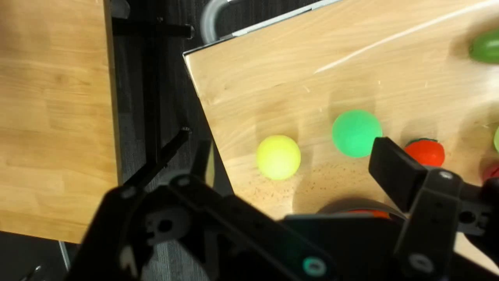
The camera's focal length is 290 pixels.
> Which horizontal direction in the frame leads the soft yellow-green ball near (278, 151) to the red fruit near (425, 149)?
Right.
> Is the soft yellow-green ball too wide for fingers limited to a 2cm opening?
Yes.
